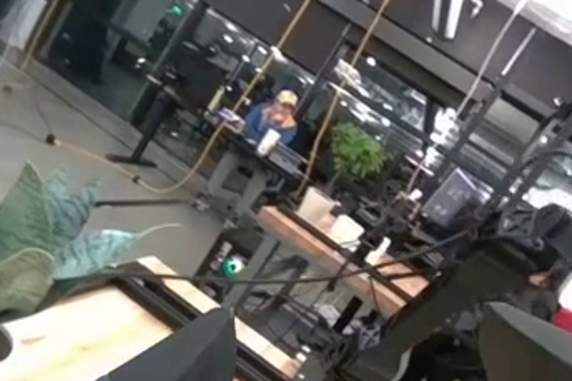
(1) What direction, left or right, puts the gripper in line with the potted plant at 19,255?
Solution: left
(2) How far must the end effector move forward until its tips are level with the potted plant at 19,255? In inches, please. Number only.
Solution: 8.8
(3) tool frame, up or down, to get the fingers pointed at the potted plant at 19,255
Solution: down
